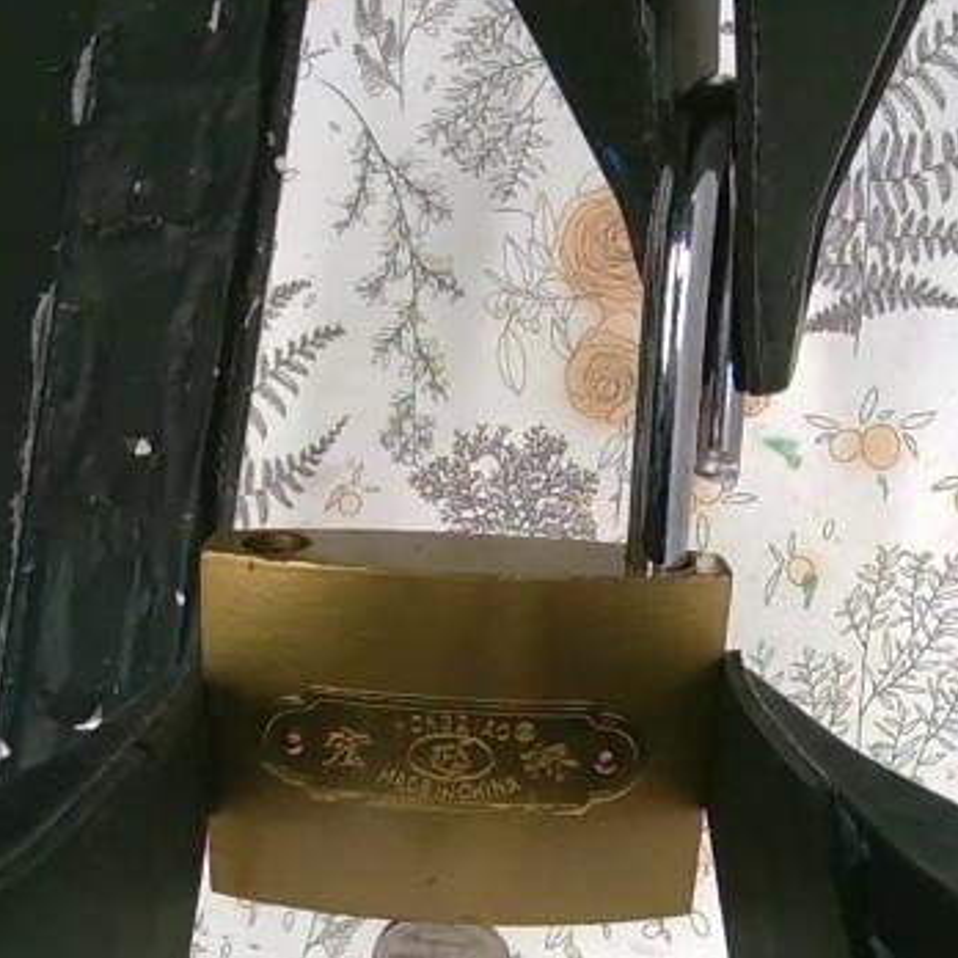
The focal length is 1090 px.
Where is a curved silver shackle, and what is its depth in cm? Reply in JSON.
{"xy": [686, 386], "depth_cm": 13.6}
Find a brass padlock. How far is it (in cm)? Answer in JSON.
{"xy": [461, 719], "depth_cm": 13.6}
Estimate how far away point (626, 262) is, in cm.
33.2
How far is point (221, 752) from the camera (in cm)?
13.9
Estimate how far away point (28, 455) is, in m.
0.367
